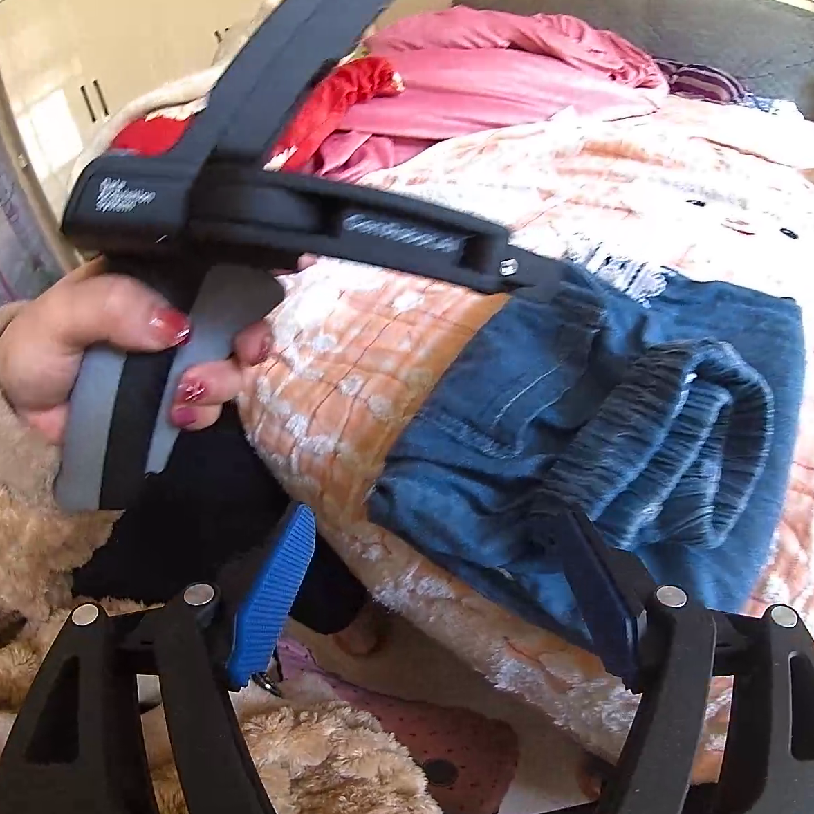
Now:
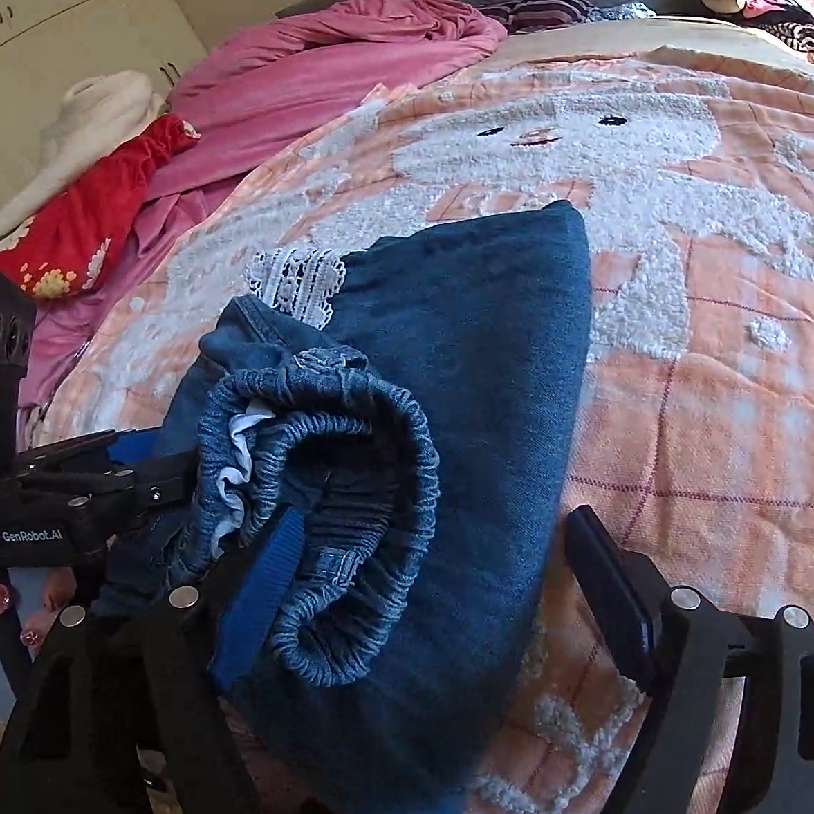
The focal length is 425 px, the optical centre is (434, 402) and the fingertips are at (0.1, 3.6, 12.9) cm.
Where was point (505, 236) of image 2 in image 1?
[768, 309]
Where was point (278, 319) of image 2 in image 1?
[617, 296]
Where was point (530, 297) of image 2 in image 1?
[784, 351]
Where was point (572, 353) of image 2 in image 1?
[802, 390]
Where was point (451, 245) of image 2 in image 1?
[734, 299]
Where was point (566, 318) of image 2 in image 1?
[801, 370]
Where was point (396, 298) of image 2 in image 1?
[696, 318]
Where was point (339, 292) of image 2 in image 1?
[656, 296]
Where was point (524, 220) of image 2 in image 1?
[775, 303]
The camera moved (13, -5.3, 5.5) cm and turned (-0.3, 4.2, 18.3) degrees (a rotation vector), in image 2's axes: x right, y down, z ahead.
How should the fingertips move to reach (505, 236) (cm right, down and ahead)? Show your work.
Same point in image 1: (768, 309)
Lens distortion: too large to triangulate
Estimated depth ≈ 14.9 cm
Right of the camera ≈ 2.6 cm
Down from the camera ≈ -6.2 cm
Offset = (right, down, depth) − fingertips = (2.6, -6.2, 14.9) − (0.1, 3.6, 12.9) = (2.5, -9.8, 2.0) cm
Between the fingers? no
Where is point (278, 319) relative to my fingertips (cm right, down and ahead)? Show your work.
Same point in image 1: (617, 296)
Lens distortion: too large to triangulate
Estimated depth ≈ 16.5 cm
Right of the camera ≈ -6.5 cm
Down from the camera ≈ -3.4 cm
Offset = (right, down, depth) − fingertips = (-6.5, -3.4, 16.5) − (0.1, 3.6, 12.9) = (-6.6, -7.0, 3.6) cm
Between the fingers? no
